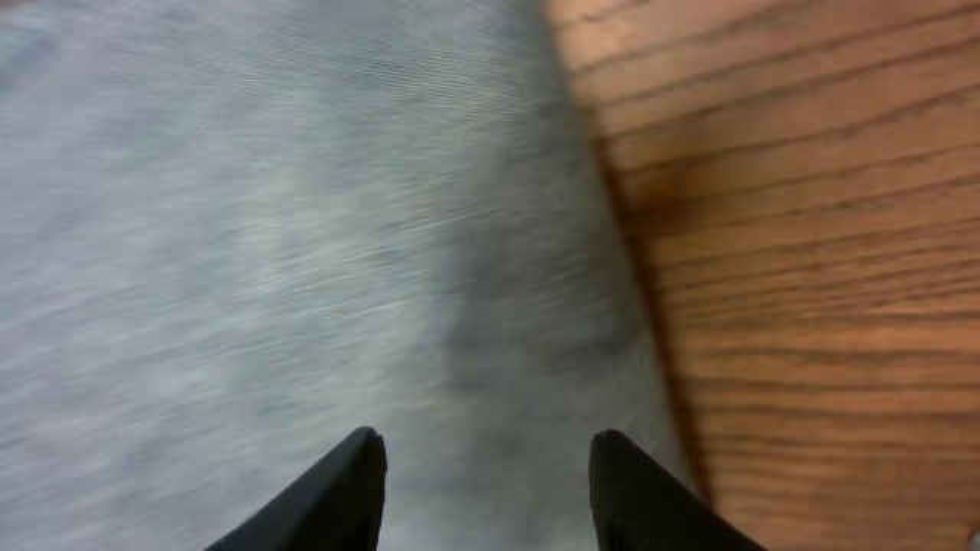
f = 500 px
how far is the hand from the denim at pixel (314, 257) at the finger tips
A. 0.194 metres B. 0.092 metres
B
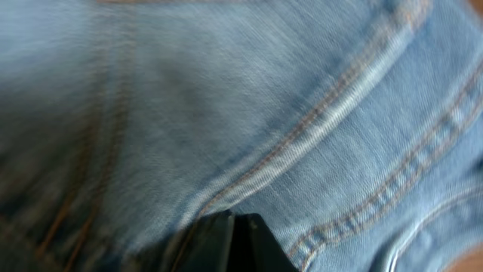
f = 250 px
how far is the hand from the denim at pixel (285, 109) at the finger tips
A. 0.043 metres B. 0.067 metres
B
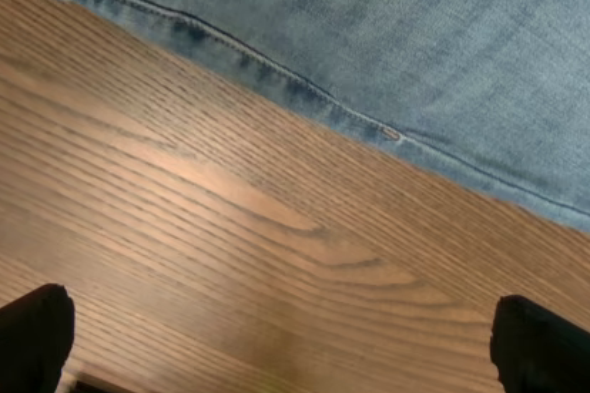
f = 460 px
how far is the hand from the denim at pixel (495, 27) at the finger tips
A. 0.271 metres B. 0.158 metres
B
